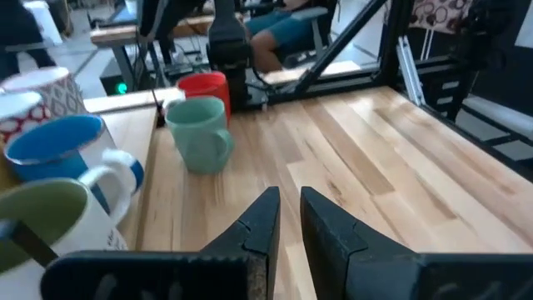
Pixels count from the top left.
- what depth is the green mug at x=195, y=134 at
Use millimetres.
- Roughly 376 mm.
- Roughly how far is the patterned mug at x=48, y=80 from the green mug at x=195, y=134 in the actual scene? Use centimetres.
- Roughly 23.0 cm.
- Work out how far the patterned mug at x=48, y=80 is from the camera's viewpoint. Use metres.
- Roughly 0.385 m.
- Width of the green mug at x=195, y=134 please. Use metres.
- Roughly 0.076 m.
